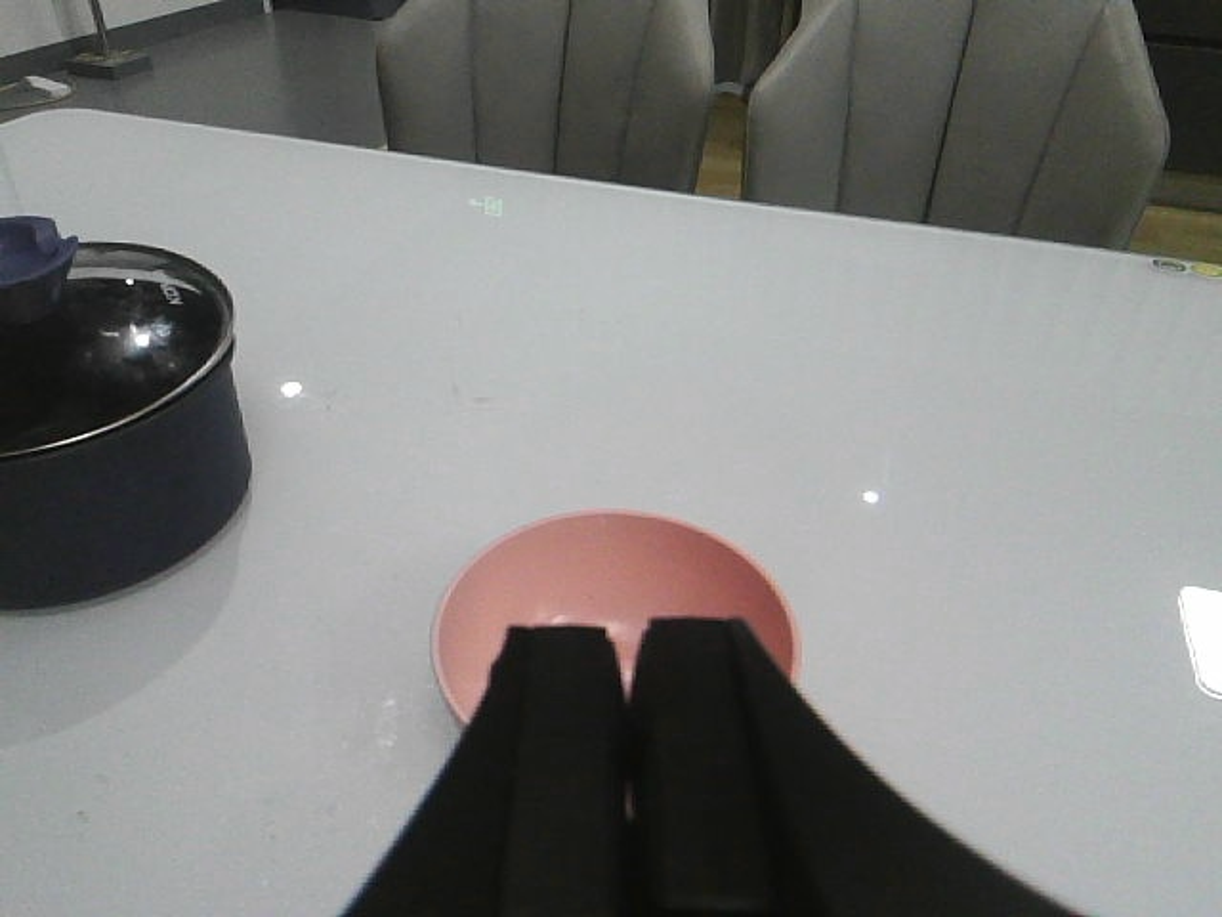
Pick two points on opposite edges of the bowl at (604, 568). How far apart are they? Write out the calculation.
Real span ≈ 13.3 cm
Opposite edges: (435, 628), (771, 583)
Span in pixels = √((771 − 435)² + (628 − 583)²) = 339 px
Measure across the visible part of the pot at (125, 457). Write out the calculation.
Real span ≈ 17.4 cm
Opposite edges: (125, 243), (125, 585)
Span in pixels = 585 − 243 = 342 px
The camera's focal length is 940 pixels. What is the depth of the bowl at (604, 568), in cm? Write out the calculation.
Distance from the camera = focal length × real span / span in pixels = 940 × 13.3 / 339 = 36.9 cm
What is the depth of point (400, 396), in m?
0.582
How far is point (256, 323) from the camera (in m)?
0.653
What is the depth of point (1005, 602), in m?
0.450
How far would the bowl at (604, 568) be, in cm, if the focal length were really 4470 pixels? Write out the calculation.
Distance from the camera = focal length × real span / span in pixels = 4470 × 13.3 / 339 = 175.4 cm
